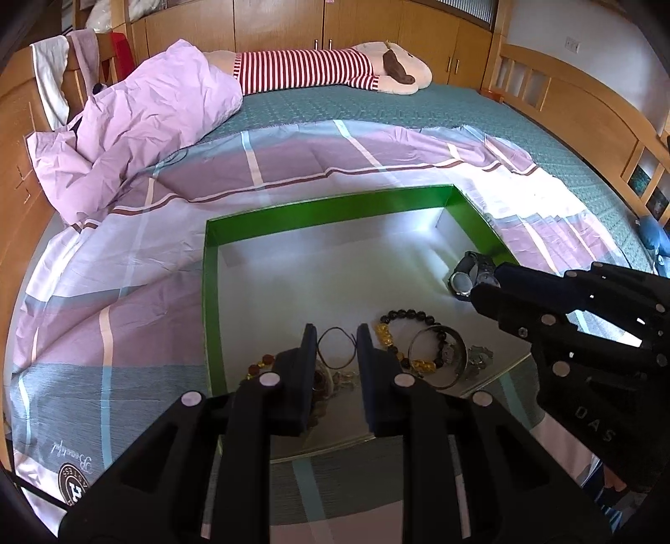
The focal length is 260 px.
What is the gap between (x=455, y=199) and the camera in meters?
0.27

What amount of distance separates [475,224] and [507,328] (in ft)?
0.62

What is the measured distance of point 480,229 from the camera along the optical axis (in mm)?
245

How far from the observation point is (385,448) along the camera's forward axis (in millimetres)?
170

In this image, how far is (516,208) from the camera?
370 millimetres

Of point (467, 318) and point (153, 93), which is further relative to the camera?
point (153, 93)

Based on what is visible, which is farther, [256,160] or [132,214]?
[256,160]

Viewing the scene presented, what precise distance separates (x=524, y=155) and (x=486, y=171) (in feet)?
0.82

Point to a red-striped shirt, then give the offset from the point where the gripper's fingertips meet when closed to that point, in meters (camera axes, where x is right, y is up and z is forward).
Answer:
(335,71), offset (0.002, 0.756, 0.624)

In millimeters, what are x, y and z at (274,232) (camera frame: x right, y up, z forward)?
(-61, 34, 251)

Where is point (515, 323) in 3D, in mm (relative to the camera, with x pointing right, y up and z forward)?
(79, -25, 91)

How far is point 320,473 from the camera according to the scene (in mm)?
155

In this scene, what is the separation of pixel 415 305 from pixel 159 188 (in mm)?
430

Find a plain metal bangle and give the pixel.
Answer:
(440, 356)

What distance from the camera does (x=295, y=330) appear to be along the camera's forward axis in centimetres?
23.2

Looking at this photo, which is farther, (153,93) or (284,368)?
(153,93)

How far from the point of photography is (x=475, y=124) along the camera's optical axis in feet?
2.19

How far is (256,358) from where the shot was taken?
21.3 cm
